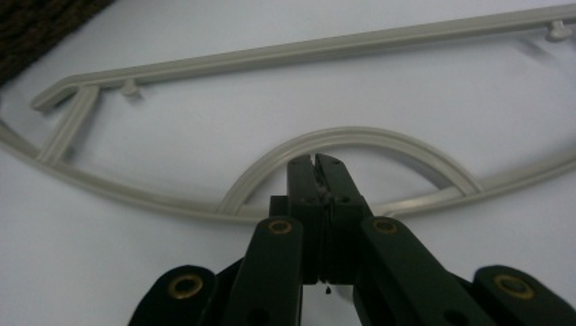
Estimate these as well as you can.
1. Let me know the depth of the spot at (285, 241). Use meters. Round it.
0.07
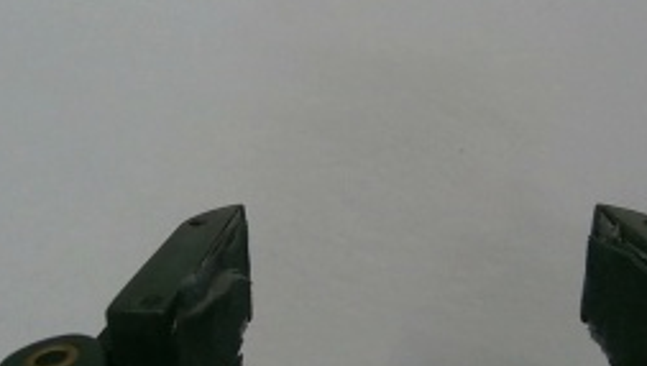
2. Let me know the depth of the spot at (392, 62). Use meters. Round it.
0.20
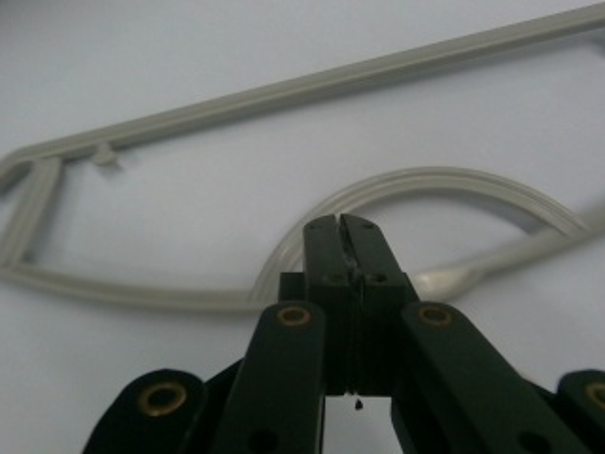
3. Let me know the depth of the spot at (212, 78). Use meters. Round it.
0.19
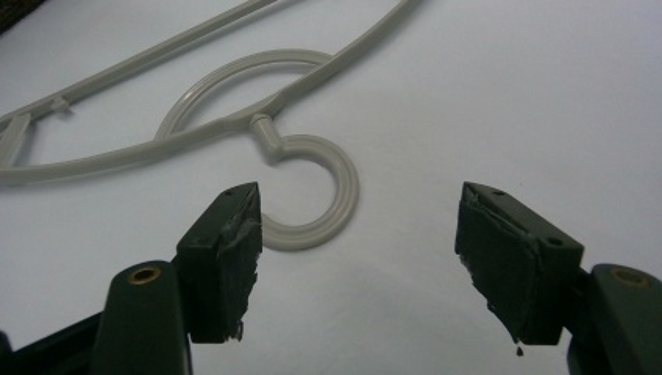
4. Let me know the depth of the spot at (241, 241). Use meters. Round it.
0.08
